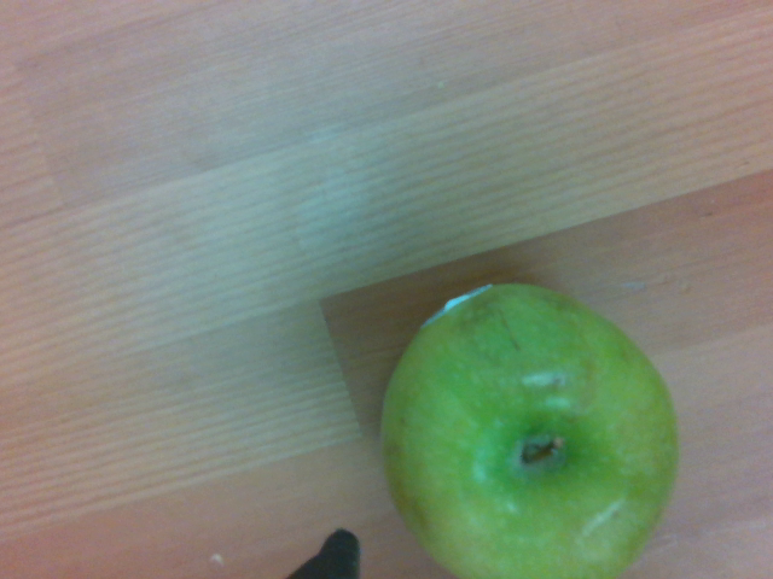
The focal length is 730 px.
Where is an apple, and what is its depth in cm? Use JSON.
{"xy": [529, 432], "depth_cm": 15.0}
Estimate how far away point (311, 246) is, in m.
0.192
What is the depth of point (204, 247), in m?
0.192
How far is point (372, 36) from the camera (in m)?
0.185
